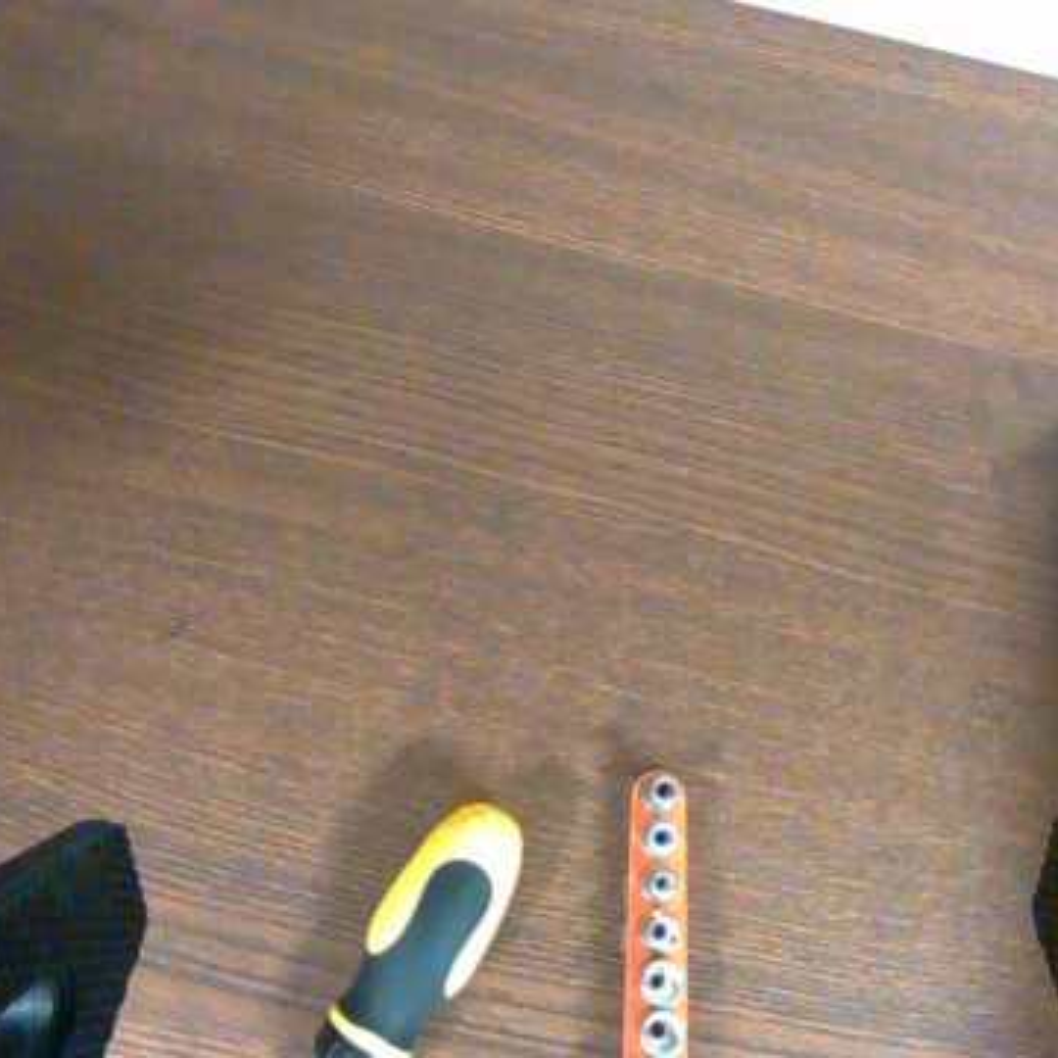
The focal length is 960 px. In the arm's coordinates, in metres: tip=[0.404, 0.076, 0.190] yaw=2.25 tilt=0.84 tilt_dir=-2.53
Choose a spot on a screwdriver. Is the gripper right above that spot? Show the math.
Screwdriver: pixel (439, 912)
Spot straight below the gripper: (543, 895)
Offset right in the image ~ -0.027 m
Offset up in the image ~ -0.005 m
Image right, in the arm's axes = (cos(yaw), sin(yaw)) = (cos(2.25), sin(2.25)) = (-0.628, 0.778)
Image up, in the arm's axes = (-sin(yaw), cos(yaw)) = (-0.778, -0.628)
Move = offset right * image right + offset up * image up = -0.027 * (-0.628, 0.778) + (-0.005) * (-0.778, -0.628) = (0.021, -0.018) m
New position = tip + move = (0.404, 0.076) + (0.021, -0.018) = (0.425, 0.058) m
Distance to move = sqrt(0.021**2 + (-0.018)**2) = 0.028 m
Lined up (within 0.02 m)? 0.028 >= 0.02, so no
